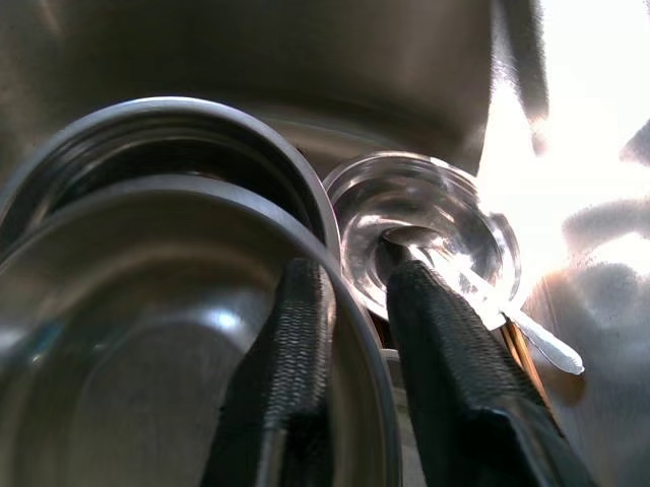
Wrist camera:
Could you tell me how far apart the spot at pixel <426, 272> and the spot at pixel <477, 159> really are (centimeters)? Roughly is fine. Around 29 cm
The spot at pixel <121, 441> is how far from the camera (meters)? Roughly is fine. Around 0.15 m
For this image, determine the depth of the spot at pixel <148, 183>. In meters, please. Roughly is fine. Around 0.15 m
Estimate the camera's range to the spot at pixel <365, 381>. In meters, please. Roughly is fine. Around 0.12 m
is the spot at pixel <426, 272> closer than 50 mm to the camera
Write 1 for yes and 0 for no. 0
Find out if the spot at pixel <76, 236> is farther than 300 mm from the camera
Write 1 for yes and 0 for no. 0
